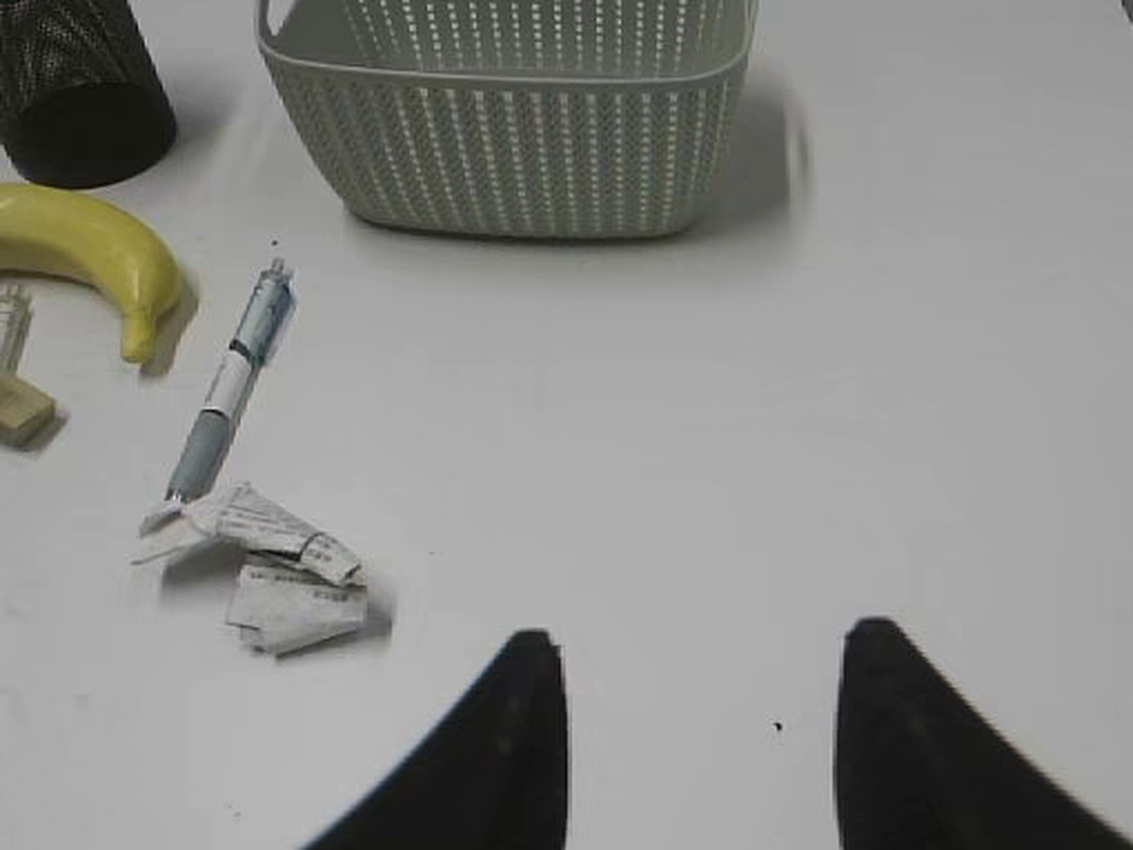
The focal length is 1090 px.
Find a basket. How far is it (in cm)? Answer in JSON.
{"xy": [515, 96], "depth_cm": 43.1}
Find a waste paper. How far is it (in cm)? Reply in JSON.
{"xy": [263, 572], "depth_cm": 37.2}
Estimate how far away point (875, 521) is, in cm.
40.8
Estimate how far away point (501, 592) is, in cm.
38.6
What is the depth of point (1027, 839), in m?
0.08
